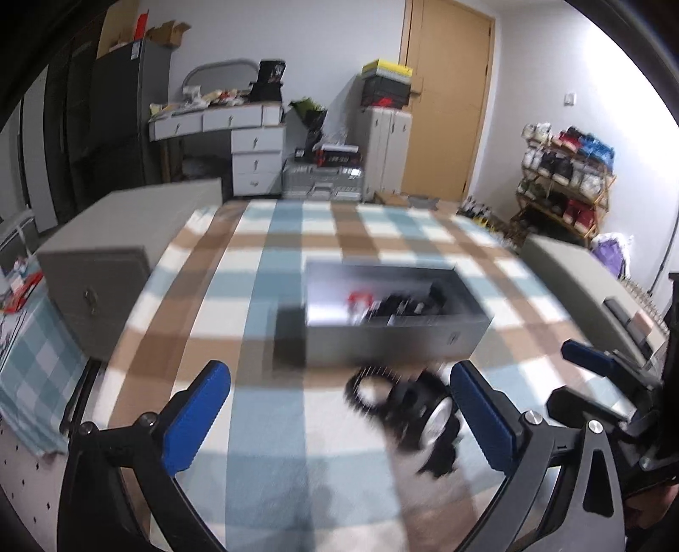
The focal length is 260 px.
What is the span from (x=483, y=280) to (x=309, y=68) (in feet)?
6.65

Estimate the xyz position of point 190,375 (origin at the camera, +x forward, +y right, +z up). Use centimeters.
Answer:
(21.1, -14.3, -8.2)

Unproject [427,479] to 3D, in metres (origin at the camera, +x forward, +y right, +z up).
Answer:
(0.158, 0.069, -0.149)

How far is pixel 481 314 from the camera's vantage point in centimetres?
24.3

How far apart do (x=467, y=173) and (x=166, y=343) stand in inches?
104.74

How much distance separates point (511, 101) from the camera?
1435 mm

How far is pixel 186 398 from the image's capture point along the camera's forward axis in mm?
73

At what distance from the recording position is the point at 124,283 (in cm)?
33.4

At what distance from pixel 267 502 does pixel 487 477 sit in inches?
7.07

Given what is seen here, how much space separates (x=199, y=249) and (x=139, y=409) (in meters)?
0.29

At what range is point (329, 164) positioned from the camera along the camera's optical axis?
137.0cm

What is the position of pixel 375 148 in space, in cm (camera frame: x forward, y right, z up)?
(148.8, 22.8, 90.6)

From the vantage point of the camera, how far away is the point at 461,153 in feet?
6.60

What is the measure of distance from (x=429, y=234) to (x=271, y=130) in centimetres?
137.4

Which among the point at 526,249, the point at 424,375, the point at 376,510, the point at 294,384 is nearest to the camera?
the point at 376,510

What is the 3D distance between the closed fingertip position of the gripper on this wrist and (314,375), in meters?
0.12

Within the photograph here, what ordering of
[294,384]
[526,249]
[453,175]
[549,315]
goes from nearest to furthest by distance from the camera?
[294,384] → [549,315] → [526,249] → [453,175]

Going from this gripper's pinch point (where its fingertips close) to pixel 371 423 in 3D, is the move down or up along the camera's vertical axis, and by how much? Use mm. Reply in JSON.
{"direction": "down", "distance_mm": 77}

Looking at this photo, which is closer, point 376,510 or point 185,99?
point 376,510

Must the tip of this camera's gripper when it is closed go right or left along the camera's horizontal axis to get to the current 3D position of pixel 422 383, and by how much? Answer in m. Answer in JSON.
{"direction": "right", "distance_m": 0.068}

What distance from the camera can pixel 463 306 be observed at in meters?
0.28

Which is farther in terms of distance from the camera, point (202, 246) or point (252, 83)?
point (252, 83)

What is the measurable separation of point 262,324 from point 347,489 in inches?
7.47

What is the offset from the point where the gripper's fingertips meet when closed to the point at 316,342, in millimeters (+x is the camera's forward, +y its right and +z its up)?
(82, -19, -8)

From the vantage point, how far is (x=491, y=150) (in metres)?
1.88

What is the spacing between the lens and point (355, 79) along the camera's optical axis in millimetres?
1546
